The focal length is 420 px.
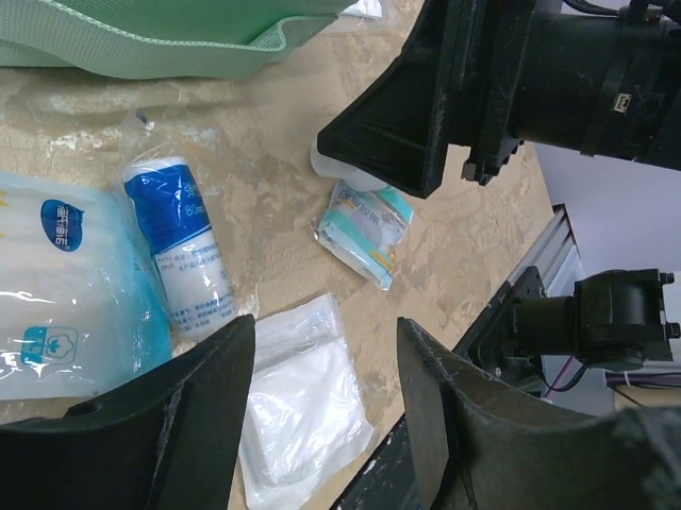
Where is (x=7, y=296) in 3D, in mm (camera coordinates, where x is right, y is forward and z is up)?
(-124, 149, -14)

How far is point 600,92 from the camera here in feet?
0.547

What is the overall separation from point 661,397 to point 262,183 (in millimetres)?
663

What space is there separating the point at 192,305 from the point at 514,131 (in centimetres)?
17.3

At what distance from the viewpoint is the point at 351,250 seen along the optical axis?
0.952ft

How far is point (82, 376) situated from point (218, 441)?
9.2cm

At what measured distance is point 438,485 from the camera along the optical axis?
0.282 ft

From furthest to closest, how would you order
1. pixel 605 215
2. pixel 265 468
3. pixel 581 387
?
pixel 605 215 → pixel 581 387 → pixel 265 468

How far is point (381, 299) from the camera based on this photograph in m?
0.327

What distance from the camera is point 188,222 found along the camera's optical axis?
19.0cm

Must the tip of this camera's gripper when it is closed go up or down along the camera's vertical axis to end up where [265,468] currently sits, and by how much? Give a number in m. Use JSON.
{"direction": "down", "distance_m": 0.089}

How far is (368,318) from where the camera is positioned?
313 mm

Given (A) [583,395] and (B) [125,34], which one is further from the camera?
(A) [583,395]

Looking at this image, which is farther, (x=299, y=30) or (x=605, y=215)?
(x=605, y=215)

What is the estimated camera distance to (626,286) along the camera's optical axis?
37.3 centimetres

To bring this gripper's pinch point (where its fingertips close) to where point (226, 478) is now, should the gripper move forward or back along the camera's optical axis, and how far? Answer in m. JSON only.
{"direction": "back", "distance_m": 0.038}

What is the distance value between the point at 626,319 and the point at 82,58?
423 mm

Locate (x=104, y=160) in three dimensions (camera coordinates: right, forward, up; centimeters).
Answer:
(-11.6, 19.6, 4.7)

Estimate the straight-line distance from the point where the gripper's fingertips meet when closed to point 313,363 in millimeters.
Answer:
112

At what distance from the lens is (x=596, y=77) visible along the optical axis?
0.167 metres

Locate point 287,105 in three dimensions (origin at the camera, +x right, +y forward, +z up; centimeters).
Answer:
(-4.1, 28.5, 10.5)

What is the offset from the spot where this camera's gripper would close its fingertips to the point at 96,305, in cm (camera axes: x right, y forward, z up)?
(-9.6, 2.3, 0.5)

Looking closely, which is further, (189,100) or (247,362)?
(189,100)

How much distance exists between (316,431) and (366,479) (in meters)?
0.071

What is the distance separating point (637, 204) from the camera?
606mm

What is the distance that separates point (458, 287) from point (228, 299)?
269 millimetres

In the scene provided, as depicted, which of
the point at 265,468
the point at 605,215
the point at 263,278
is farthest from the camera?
the point at 605,215
